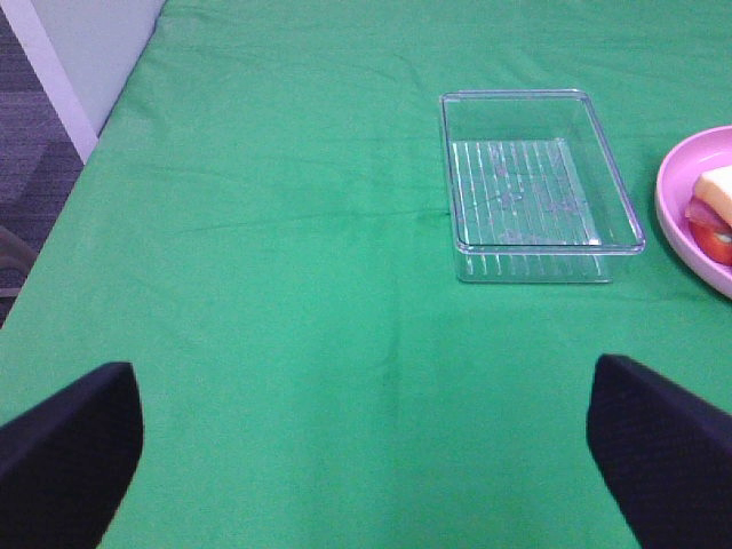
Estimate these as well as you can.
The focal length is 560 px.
Q1. How much distance separates the camera from the spot at <18, 18>? Reply in plain English.
A1. That's 48.2 cm.

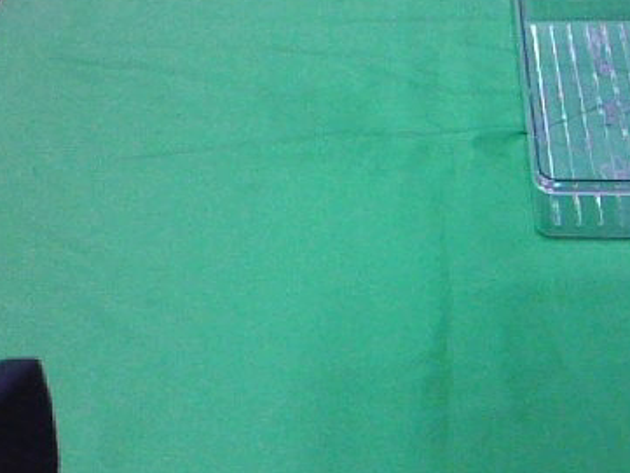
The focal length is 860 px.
Q2. How much distance separates the camera from the spot at <442, 234>? Reply in plain English.
A2. That's 44.0 cm.

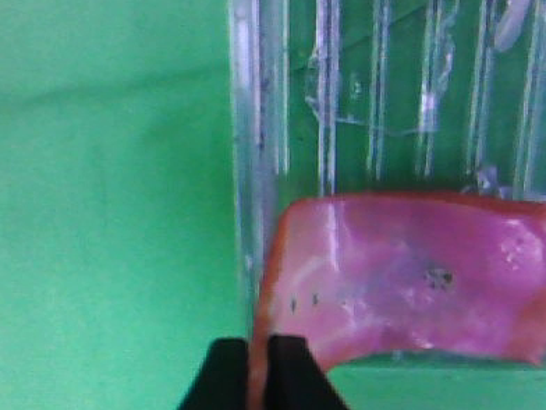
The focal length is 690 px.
Q3. How much distance separates the camera from the spot at <248, 46>? Reply in plain English.
A3. That's 15.0 cm.

